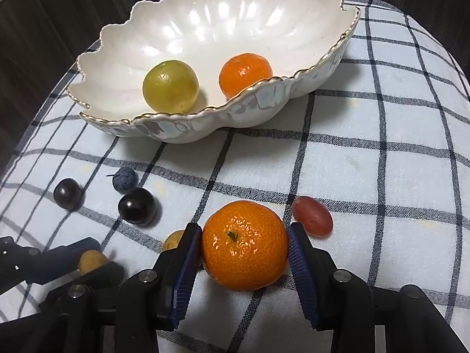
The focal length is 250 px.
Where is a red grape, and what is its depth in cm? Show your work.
Position in the image: (312, 216)
Edges: (295, 197), (330, 235)
Span in pixels = sqrt((330 - 295)**2 + (235 - 197)**2) = 52 px
True span ~ 3.1 cm
Distance = focal length * true span / span in pixels = 250 * 3.1 / 52 = 14.9 cm
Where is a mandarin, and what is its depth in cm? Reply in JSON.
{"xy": [245, 244], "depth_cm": 10.5}
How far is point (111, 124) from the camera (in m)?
0.148
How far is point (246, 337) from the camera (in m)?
0.117
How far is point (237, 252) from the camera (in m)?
0.104
